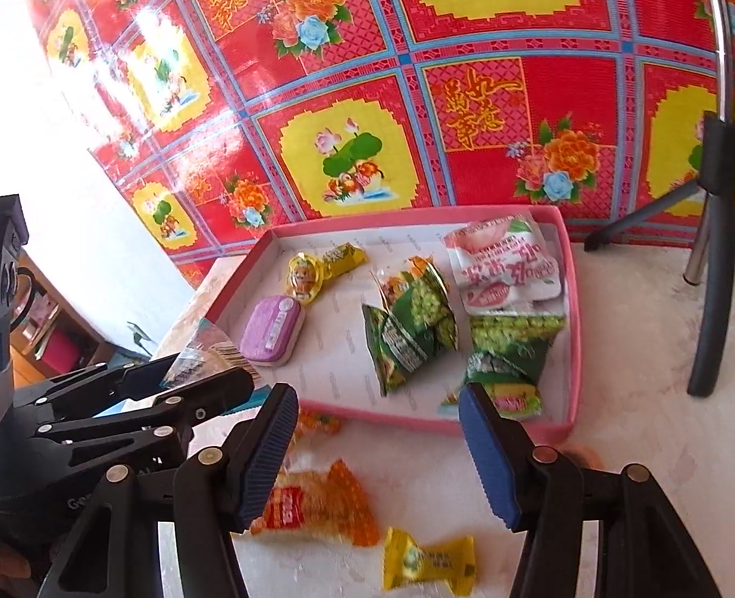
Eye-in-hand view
Query: How far is the yellow candy @ <429, 558> from where the picture was taken? Tell me briefly.
Result: Somewhere near 11.3 cm.
Query: Find the depth of the orange packet @ <319, 509>. Tell me briefly.
Result: Close to 14.6 cm.
Query: How far from the camera would you say the point at <434, 201> is? Tell me briefly.
Result: Approximately 26.1 cm.
Query: Who's closer to the camera, the point at <436, 582> or the point at <485, 20>? Tell me briefly.
Result: The point at <436, 582> is closer.
Query: Is the separation between the point at <282, 400> and the camera under 20 cm?
Result: yep
